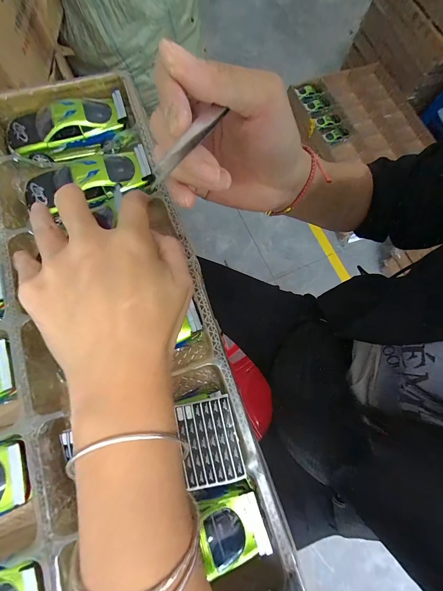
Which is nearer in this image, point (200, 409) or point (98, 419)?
point (98, 419)

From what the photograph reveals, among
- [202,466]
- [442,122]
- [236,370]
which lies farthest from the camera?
[442,122]

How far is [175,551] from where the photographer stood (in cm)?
11.3

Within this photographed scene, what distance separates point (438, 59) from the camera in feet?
3.880

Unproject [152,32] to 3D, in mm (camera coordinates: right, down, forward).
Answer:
(-188, -716, 703)

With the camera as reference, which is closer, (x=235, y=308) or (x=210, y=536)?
(x=210, y=536)

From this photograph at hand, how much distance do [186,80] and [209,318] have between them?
155 mm

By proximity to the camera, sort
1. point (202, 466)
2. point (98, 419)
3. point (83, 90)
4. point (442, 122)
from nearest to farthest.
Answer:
point (98, 419)
point (202, 466)
point (83, 90)
point (442, 122)

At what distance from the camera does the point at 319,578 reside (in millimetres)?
852

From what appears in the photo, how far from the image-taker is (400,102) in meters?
1.108

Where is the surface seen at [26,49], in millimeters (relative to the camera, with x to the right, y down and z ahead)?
(-388, -491, 515)

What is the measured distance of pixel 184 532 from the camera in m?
0.118

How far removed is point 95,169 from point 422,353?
0.348 meters

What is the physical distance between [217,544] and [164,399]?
0.142 metres

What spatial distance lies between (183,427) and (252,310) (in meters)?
0.382

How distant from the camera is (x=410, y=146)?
112.7 centimetres

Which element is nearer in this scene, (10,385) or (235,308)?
(10,385)

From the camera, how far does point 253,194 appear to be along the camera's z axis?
7.72 inches

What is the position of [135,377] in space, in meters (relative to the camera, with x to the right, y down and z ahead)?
(-0.044, 0.042, 0.132)

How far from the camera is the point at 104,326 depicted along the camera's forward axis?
0.134 m

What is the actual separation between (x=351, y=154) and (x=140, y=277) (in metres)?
1.257

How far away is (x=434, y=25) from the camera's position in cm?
102.7

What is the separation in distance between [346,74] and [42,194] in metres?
1.302
